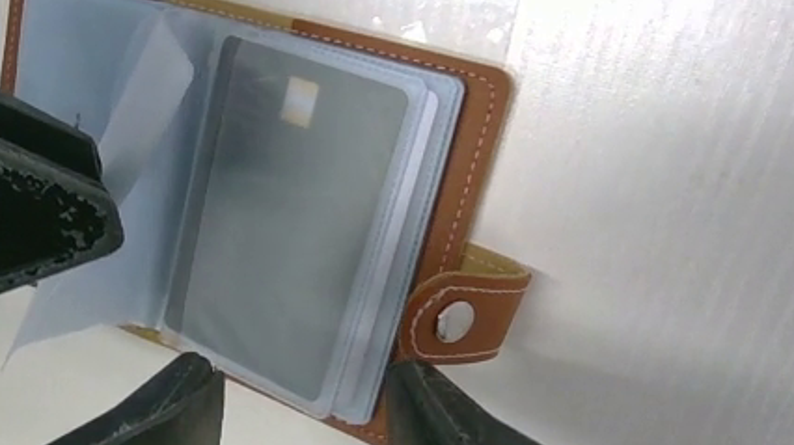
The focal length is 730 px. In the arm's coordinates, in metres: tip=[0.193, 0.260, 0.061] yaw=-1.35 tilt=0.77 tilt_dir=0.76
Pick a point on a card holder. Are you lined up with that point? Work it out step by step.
Card holder: at (478, 148)
Where the gripper would land if it went straight down: (388, 321)
Error right in the image ≈ 0.019 m
Error up in the image ≈ 0.044 m
Image right, in the arm's axes = (cos(yaw), sin(yaw)) = (cos(-1.35), sin(-1.35)) = (0.219, -0.976)
Image up, in the arm's axes = (-sin(yaw), cos(yaw)) = (0.976, 0.219)
Move = error right × image right + error up × image up = 0.019 × (0.219, -0.976) + 0.044 × (0.976, 0.219) = (0.047, -0.009) m
Goal = tip + move = (0.193, 0.260) + (0.047, -0.009) = (0.240, 0.251) m
Length of the move = √(0.047² + (-0.009)²) = 0.048 m
Lined up (within 0.02 m)? 0.048 ≥ 0.02, so no
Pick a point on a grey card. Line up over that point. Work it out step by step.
Grey card: at (282, 213)
Where the gripper would land if it went straight down: (388, 321)
Error right in the image ≈ -0.030 m
Error up in the image ≈ 0.026 m
Image right, in the arm's axes = (cos(yaw), sin(yaw)) = (cos(-1.35), sin(-1.35)) = (0.219, -0.976)
Image up, in the arm's axes = (-sin(yaw), cos(yaw)) = (0.976, 0.219)
Move = error right × image right + error up × image up = -0.030 × (0.219, -0.976) + 0.026 × (0.976, 0.219) = (0.019, 0.035) m
Goal = tip + move = (0.193, 0.260) + (0.019, 0.035) = (0.212, 0.295) m
Length of the move = √(0.019² + 0.035²) = 0.040 m
Lined up before the move (within 0.02 m)? 0.040 ≥ 0.02, so no
